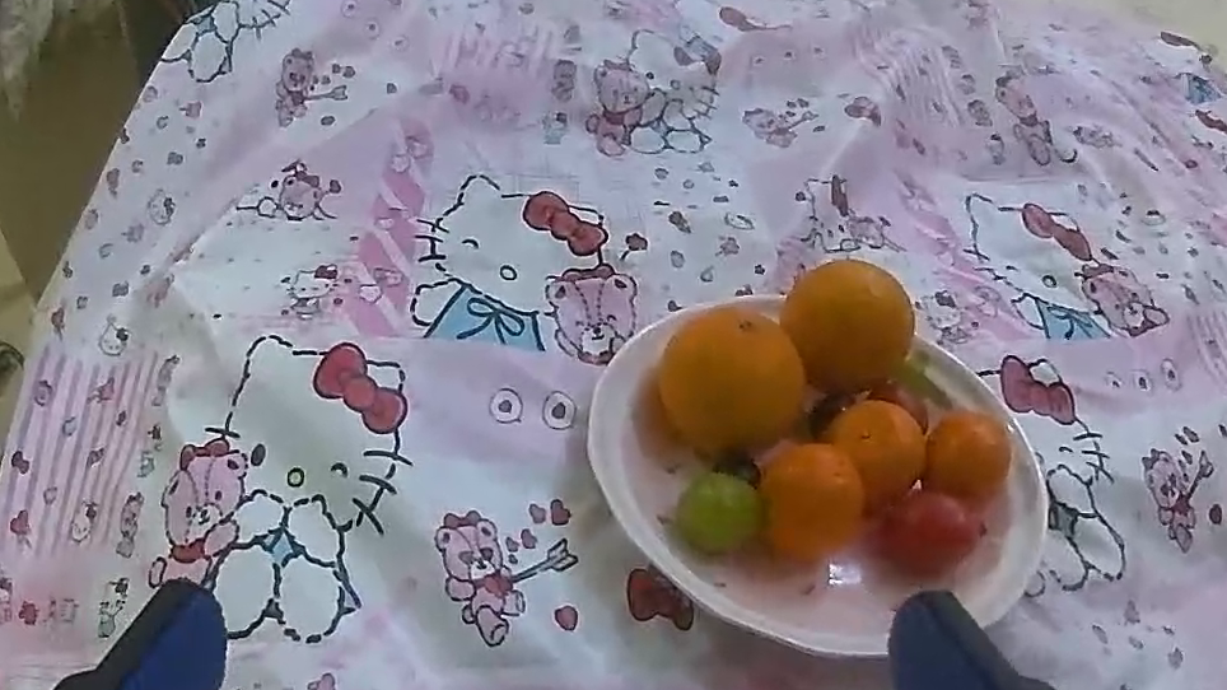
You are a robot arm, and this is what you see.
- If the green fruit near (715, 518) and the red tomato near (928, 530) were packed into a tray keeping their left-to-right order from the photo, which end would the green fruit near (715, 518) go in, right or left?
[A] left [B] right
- A
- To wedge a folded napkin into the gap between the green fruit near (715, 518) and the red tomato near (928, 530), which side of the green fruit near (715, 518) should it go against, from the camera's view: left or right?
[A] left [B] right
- B
